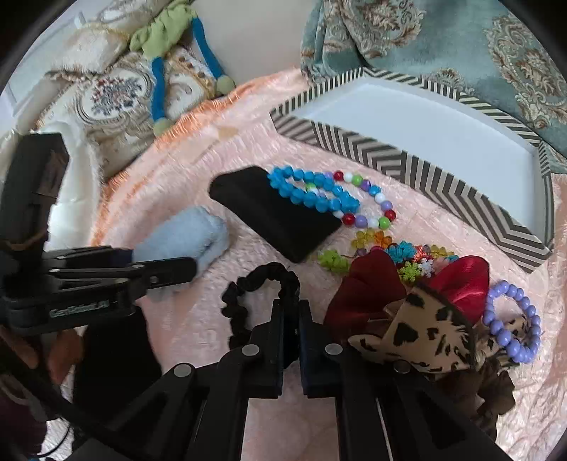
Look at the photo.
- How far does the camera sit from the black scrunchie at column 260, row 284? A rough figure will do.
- ~14cm
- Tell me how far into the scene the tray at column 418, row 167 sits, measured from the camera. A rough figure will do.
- ~14cm
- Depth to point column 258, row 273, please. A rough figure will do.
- ~14cm
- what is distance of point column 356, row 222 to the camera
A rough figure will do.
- ~15cm
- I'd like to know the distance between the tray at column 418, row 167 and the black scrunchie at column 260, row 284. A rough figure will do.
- ~15cm
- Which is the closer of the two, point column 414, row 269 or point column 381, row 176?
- point column 414, row 269
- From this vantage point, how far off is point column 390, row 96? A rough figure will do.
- ~25cm
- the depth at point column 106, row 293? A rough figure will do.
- ~8cm
